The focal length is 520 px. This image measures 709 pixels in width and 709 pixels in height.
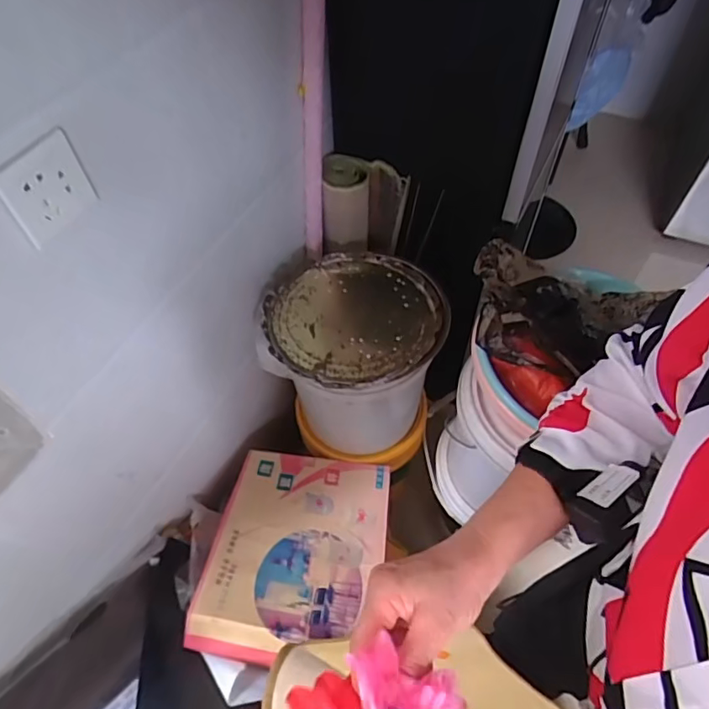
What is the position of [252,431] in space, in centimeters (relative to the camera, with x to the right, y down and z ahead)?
(-24.0, 18.1, 123.1)

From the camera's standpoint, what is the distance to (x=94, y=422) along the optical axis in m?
1.03

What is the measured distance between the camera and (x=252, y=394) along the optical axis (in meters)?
1.19

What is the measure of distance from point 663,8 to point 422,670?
5.048ft

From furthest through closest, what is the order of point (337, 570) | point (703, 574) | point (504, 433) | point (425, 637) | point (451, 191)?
1. point (451, 191)
2. point (337, 570)
3. point (504, 433)
4. point (425, 637)
5. point (703, 574)

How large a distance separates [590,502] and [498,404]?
0.41 metres

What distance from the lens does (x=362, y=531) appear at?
1011 mm

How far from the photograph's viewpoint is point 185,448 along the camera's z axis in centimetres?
114.7

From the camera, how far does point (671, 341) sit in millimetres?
367

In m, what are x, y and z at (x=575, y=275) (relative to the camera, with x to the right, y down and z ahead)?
(0.355, -0.127, 0.839)

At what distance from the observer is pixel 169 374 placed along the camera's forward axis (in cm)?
107.1

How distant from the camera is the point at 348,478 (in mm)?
1100

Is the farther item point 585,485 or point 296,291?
point 296,291

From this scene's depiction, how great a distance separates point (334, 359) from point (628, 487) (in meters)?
0.54

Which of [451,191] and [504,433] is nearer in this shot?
[504,433]

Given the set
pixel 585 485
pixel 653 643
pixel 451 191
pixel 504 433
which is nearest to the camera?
pixel 653 643

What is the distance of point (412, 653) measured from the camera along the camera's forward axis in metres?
0.35

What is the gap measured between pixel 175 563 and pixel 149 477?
229 millimetres

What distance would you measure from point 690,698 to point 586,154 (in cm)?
270.7

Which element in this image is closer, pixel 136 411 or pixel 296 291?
pixel 296 291

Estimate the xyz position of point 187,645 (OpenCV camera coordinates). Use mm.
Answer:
(-268, 469, 842)

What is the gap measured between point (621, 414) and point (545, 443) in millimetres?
67

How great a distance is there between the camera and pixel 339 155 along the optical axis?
102.1cm
